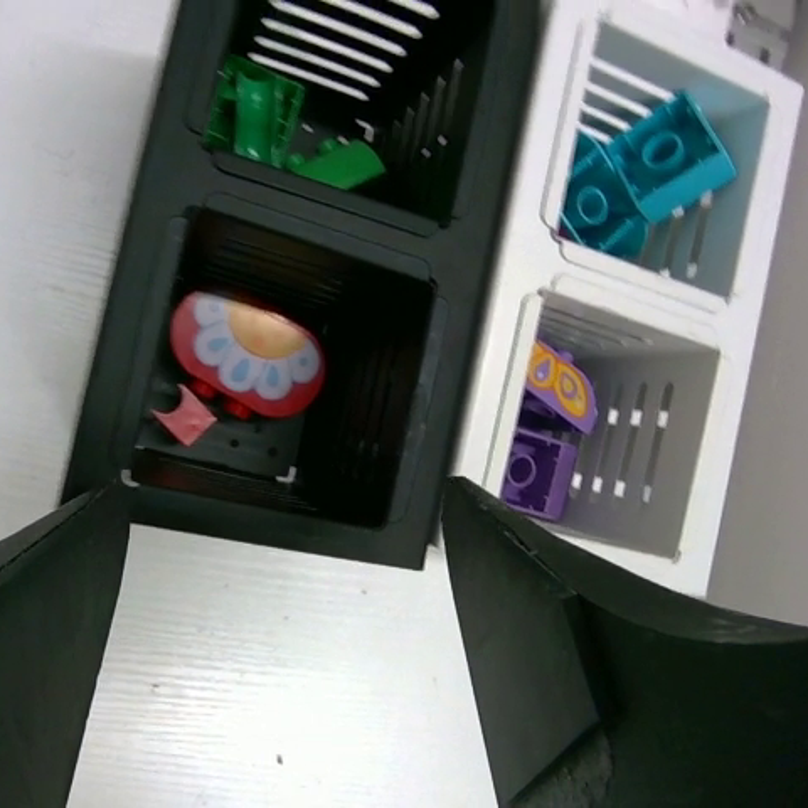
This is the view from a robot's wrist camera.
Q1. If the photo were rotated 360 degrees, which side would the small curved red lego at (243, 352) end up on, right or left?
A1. left

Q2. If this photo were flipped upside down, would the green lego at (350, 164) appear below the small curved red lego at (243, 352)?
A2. yes

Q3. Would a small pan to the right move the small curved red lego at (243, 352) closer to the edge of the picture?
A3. yes

